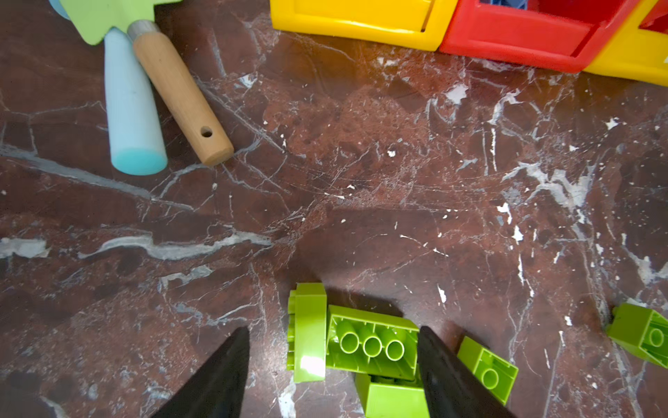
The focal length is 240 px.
Query: In standard pixel coordinates, does the green toy trowel seen at (96, 16) have a smaller x-coordinate than the small lime green plastic brick seen at (495, 372)?
Result: yes
Query: If the small lime green plastic brick seen at (495, 372) and the green toy trowel seen at (96, 16) swapped places, on which side of the small lime green plastic brick seen at (495, 372) would the green toy trowel seen at (96, 16) then be in the image, left or right?
Result: right
